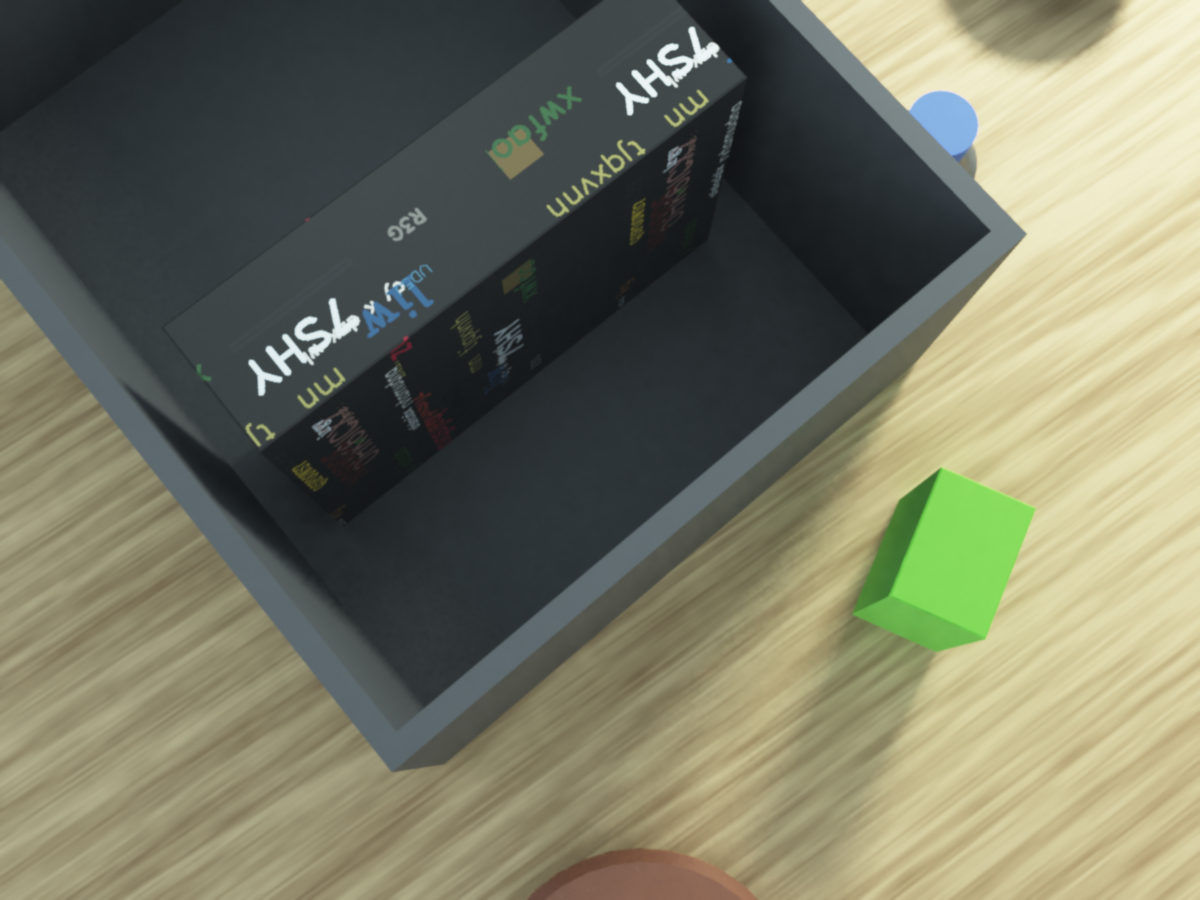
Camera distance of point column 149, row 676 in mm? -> Roughly 621 millimeters.
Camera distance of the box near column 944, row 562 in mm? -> Roughly 556 millimeters.
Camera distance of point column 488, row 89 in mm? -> Roughly 502 millimeters.
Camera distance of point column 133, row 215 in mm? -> Roughly 668 millimeters.
